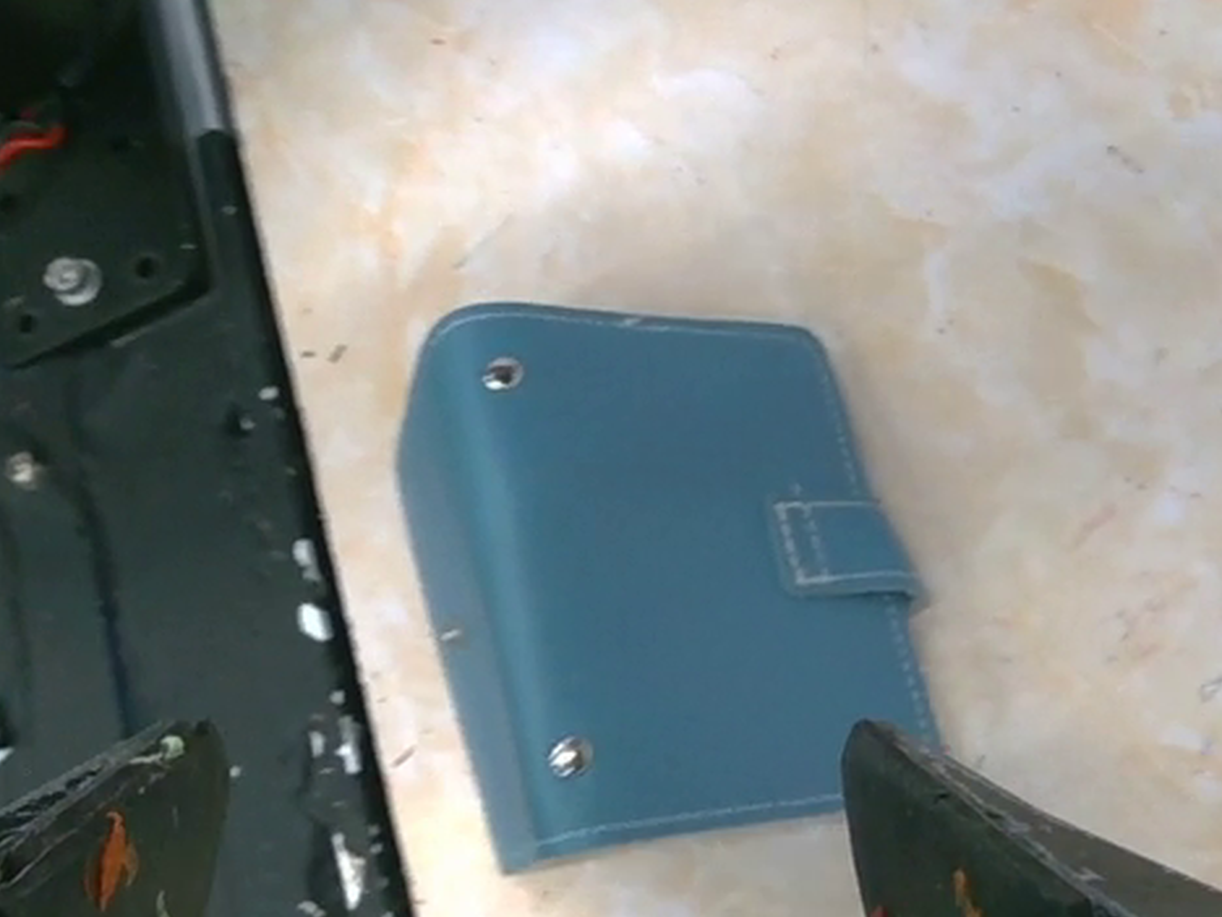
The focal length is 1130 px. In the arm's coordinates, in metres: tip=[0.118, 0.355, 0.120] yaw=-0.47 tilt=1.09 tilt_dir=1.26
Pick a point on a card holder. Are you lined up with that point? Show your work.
Card holder: at (672, 594)
Going straight down, the gripper lands at: (604, 767)
Offset right in the image ≈ 0.009 m
Offset up in the image ≈ 0.033 m
Image right, in the arm's axes = (cos(yaw), sin(yaw)) = (cos(-0.47), sin(-0.47)) = (0.892, -0.453)
Image up, in the arm's axes = (-sin(yaw), cos(yaw)) = (0.453, 0.892)
Move = offset right * image right + offset up * image up = 0.009 * (0.892, -0.453) + 0.033 * (0.453, 0.892) = (0.023, 0.025) m
Goal = tip + move = (0.118, 0.355) + (0.023, 0.025) = (0.141, 0.380) m
Distance to move = sqrt(0.023^2 + 0.025^2) = 0.034 m
Lined up (within 0.02 m)? 0.034 >= 0.02, so no
